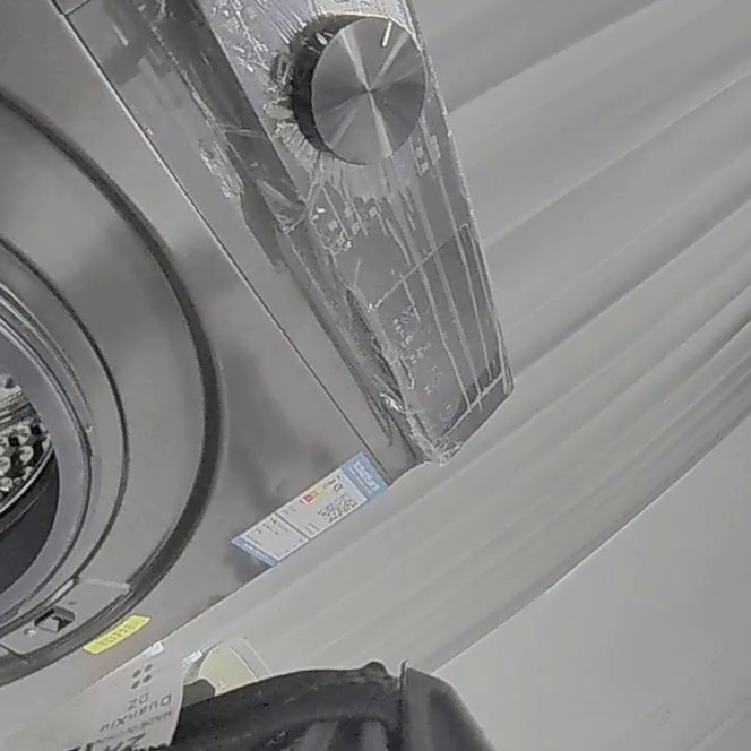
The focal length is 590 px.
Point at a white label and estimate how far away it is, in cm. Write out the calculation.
Pixel: (353, 485)
Edges: (248, 555), (376, 469)
Apparent size = √((376 - 248)² + (555 - 469)²) = 154 px
True size ≈ 11.4 cm
Distance from the camera = focal length · true size / apparent size = 590 · 11.4 / 154 = 43.7 cm
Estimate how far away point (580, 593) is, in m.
2.381
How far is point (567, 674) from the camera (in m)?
2.231
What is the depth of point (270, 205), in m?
0.245
